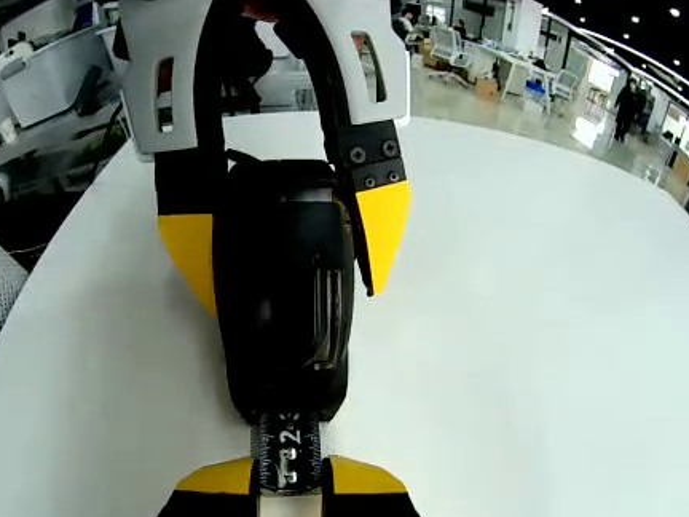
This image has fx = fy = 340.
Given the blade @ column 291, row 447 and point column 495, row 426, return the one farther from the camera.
Point column 495, row 426.
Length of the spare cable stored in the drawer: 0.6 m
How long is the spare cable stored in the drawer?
0.6 m
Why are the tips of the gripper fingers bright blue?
They're yellow, not blue
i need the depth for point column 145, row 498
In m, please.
Around 0.093 m.
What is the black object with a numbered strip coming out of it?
A tape measure
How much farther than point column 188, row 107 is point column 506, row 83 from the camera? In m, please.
Around 3.369 m.
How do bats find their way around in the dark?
Many bats use echolocation, making calls and listening for the echoes.
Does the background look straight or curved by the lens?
Curved, with wide-angle distortion
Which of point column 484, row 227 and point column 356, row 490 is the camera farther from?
Point column 484, row 227.
